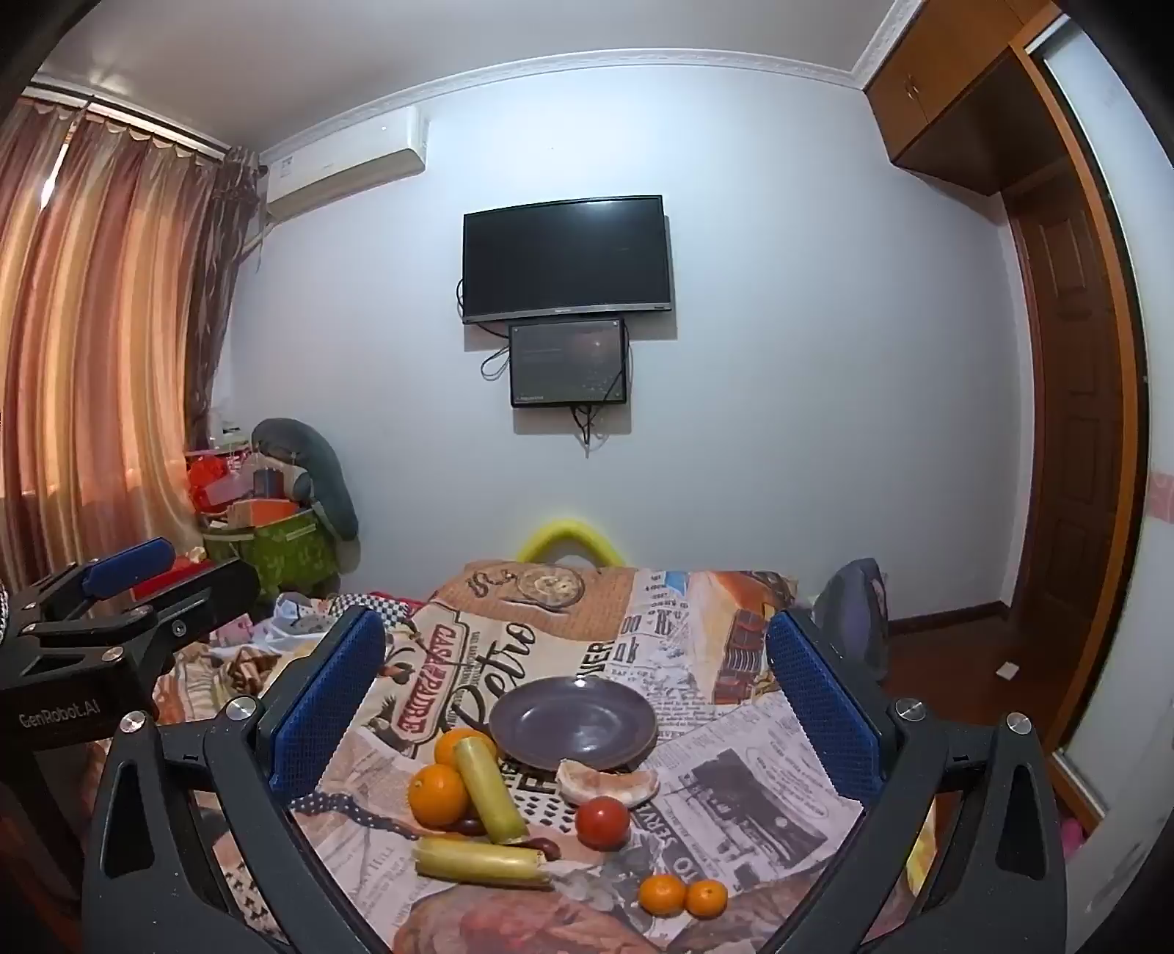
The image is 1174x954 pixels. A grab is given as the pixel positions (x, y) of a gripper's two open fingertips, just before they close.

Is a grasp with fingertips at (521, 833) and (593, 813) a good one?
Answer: No

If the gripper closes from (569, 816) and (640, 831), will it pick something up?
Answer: Yes

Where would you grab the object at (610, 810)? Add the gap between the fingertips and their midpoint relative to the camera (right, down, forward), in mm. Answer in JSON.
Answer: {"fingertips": [[564, 829], [641, 829]], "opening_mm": 68, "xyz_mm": [26, 305, 318]}

